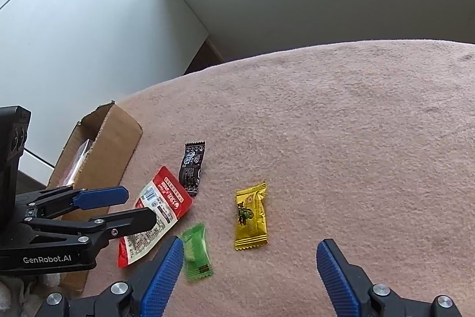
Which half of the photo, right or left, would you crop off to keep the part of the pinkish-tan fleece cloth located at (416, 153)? left
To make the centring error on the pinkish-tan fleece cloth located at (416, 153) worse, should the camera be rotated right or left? left
